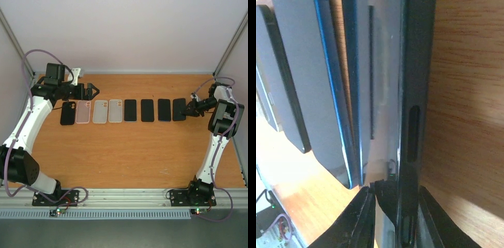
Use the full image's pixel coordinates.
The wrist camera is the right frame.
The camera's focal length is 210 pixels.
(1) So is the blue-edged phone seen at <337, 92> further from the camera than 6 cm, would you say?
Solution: yes
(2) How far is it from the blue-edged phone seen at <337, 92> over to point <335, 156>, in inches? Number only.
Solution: 2.2
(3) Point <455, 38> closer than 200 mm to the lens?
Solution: yes
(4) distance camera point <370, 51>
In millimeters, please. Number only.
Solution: 86
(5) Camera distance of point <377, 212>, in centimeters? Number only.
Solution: 9.6
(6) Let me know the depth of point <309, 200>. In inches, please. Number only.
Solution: 13.3
